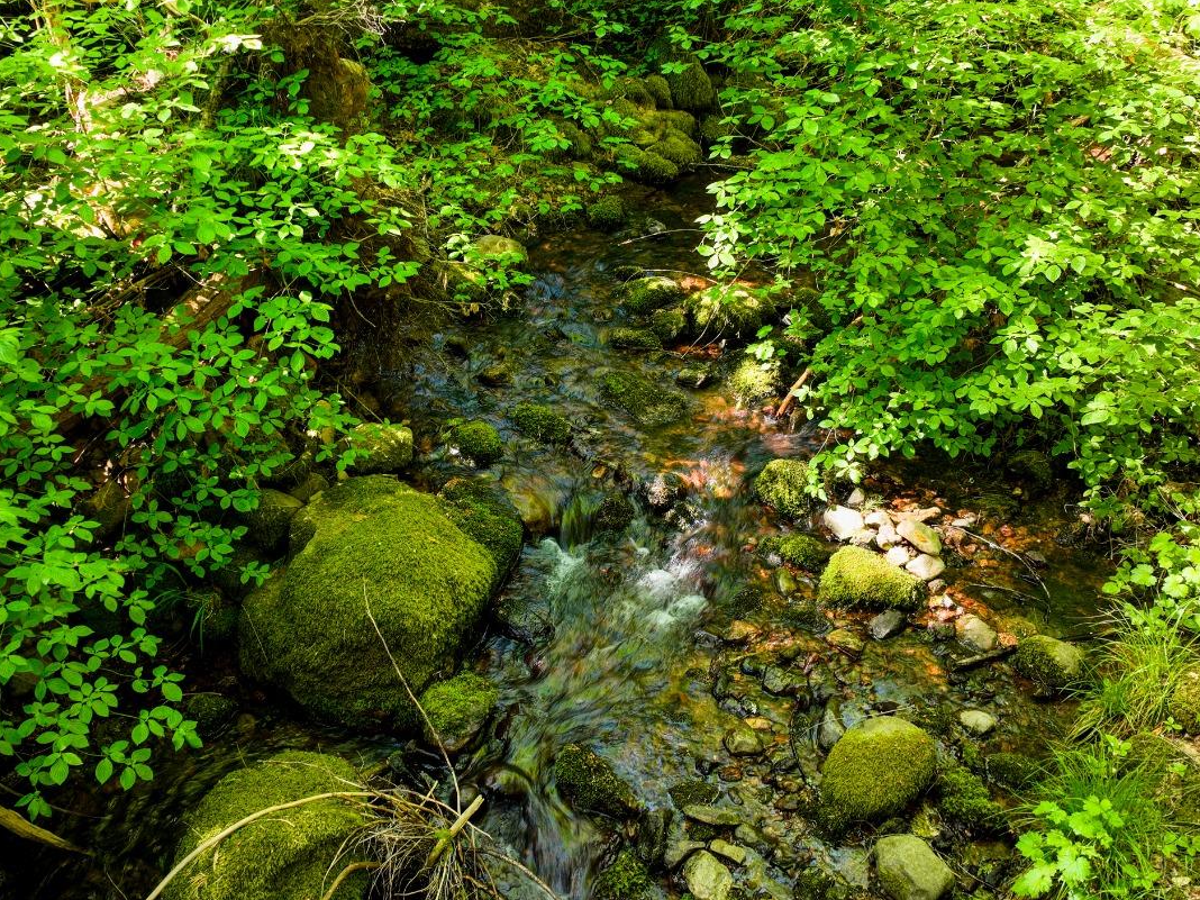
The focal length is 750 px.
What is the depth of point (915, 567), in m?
5.215
